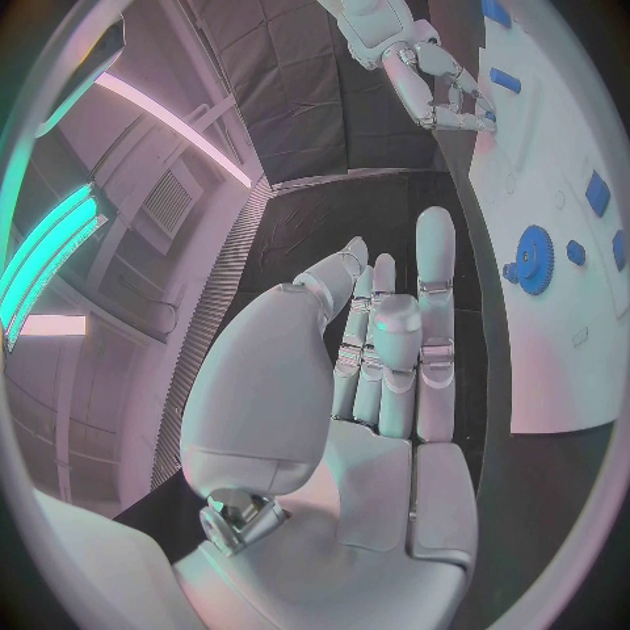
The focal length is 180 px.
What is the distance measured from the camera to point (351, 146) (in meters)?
1.008

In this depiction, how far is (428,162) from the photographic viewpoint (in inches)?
36.12

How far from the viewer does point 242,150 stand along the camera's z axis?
218.0 cm

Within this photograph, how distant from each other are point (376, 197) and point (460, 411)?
3.394 feet

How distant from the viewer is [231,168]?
57.20 inches

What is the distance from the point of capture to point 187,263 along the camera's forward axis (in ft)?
4.927

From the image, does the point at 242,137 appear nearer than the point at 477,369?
No

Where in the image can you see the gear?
(533,253)

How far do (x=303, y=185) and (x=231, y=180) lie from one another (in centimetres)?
134.5

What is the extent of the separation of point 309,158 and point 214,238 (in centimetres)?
111.6

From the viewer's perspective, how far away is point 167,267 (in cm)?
145.9

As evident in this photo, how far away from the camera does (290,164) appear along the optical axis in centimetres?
119.1

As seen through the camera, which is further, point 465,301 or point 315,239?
point 315,239

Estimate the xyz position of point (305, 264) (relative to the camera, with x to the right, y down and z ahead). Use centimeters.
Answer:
(-7.4, -23.0, 98.5)

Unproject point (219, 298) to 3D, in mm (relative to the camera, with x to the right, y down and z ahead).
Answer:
(-711, -98, 1173)

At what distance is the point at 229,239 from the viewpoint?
4.792ft

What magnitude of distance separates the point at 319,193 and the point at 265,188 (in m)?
0.739
